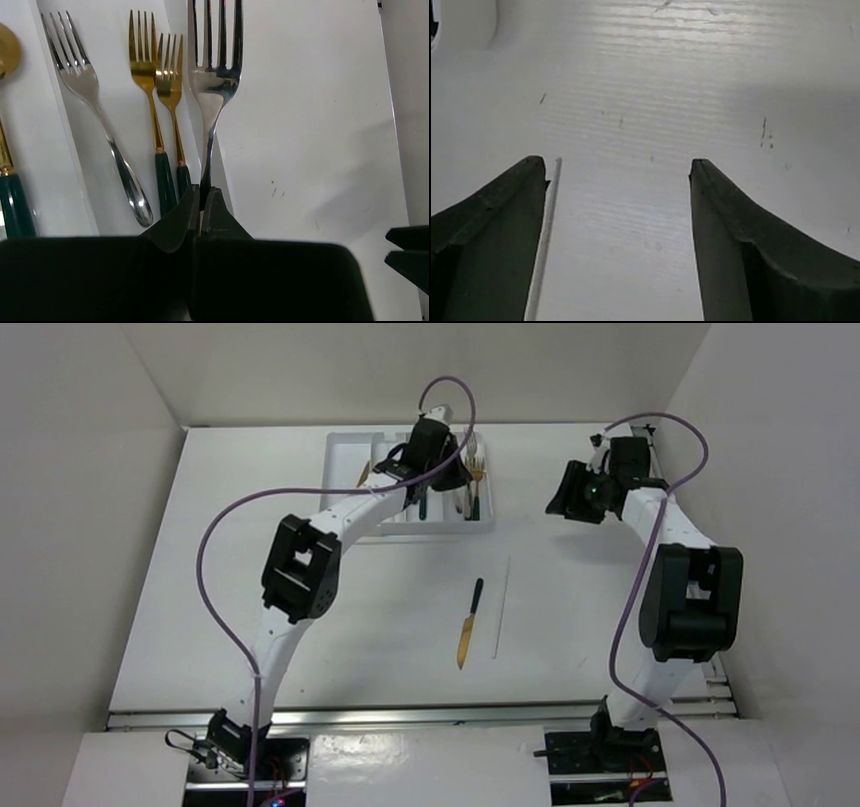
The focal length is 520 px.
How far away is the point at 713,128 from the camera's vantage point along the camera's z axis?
0.774ft

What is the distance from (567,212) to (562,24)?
0.101m

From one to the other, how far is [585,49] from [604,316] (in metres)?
0.147

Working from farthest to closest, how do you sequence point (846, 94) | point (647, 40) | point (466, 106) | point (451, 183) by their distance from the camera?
point (451, 183) > point (466, 106) > point (647, 40) > point (846, 94)

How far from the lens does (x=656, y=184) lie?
0.842ft

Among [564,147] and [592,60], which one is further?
[564,147]

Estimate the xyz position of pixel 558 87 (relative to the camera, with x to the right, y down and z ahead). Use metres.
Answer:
(-0.045, -0.038, 0.263)

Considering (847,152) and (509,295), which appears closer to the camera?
(509,295)

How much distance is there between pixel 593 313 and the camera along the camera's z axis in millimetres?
297

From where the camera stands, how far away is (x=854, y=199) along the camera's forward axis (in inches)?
8.67

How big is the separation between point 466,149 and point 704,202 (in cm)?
21.8

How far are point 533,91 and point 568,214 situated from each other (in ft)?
0.228

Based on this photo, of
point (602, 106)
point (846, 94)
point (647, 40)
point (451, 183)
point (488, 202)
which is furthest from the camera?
point (451, 183)

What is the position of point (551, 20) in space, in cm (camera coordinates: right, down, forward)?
(-4.8, -7.1, 25.4)

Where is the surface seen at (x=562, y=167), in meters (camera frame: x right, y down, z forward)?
(-0.045, 0.003, 0.277)

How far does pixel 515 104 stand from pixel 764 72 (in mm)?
135

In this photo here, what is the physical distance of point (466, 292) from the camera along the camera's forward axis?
85 mm

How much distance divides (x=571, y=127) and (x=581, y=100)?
16mm

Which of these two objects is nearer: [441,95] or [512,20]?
[512,20]

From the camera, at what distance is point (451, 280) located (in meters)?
0.078

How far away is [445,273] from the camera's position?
76mm

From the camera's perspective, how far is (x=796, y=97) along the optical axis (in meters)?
0.217

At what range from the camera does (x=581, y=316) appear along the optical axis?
0.990ft
